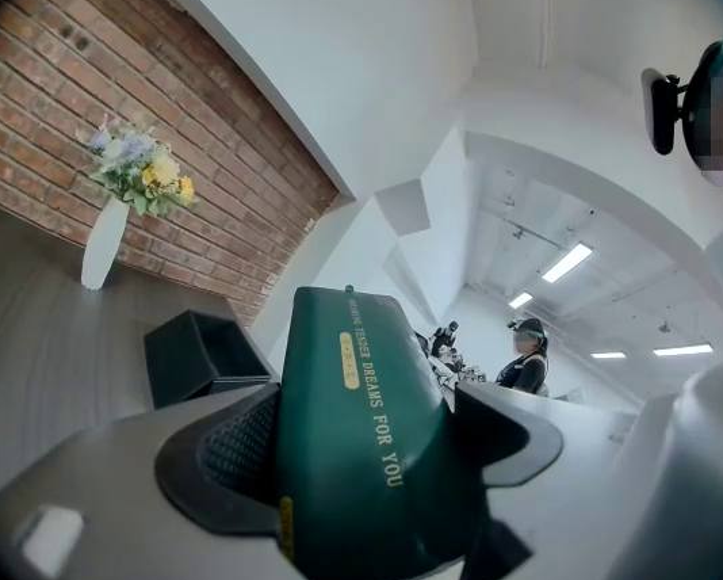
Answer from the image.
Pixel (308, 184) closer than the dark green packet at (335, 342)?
no
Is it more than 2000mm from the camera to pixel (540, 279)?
yes
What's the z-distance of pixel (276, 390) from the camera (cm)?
Maybe 9.9cm.
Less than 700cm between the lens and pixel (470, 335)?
yes
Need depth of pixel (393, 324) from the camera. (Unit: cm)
Its depth is about 12.6cm.
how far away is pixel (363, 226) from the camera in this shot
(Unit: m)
Roughly 0.902m from the viewpoint.
